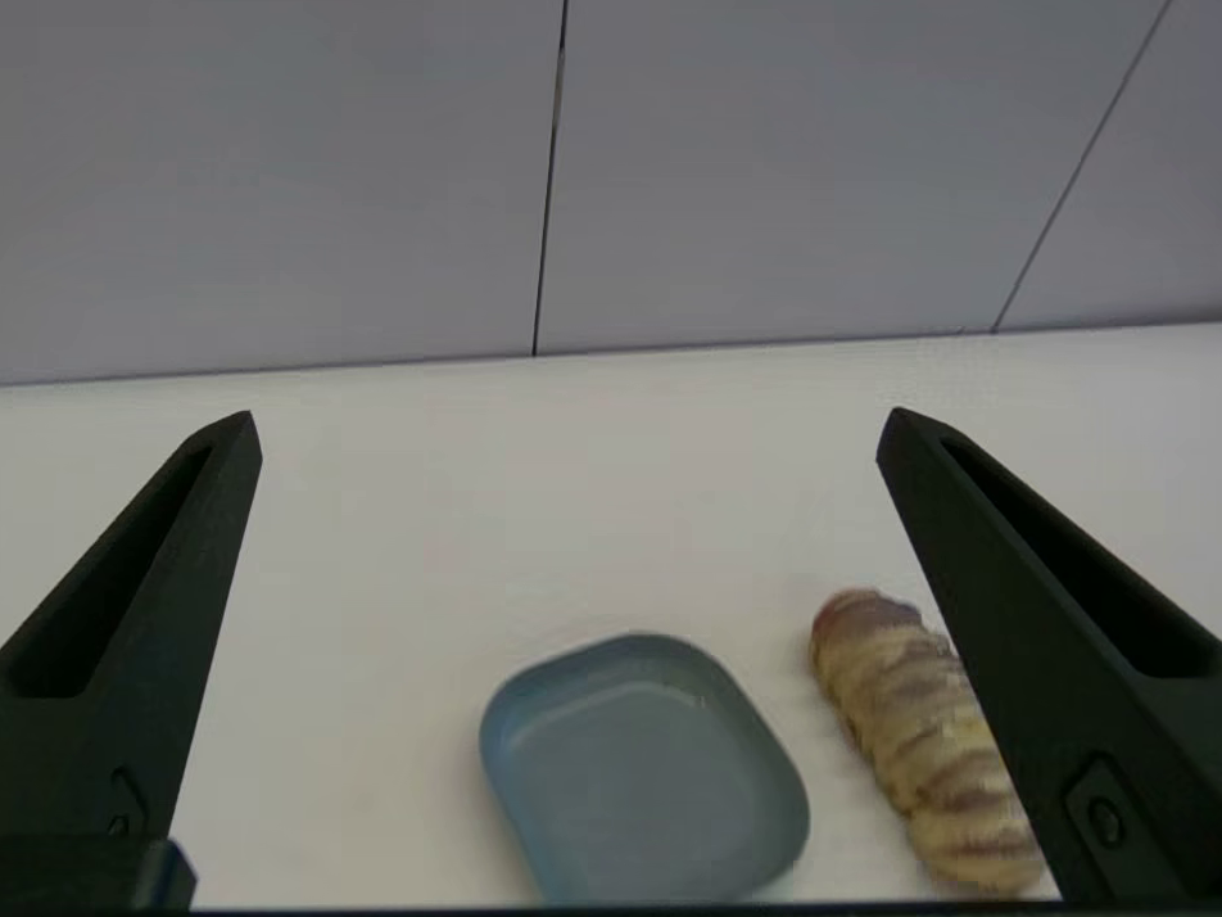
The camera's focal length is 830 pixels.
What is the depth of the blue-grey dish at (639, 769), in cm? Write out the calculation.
Real size ≈ 12.8 cm
Edges: (518, 837), (764, 723)
Size in the image = sqrt((764 - 518)^2 + (837 - 723)^2) = 271 px
Distance from the camera = focal length * real size / size in the image = 830 * 12.8 / 271 = 39.2 cm
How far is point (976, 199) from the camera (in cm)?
61.8
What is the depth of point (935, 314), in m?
0.688
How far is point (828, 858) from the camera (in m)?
0.370
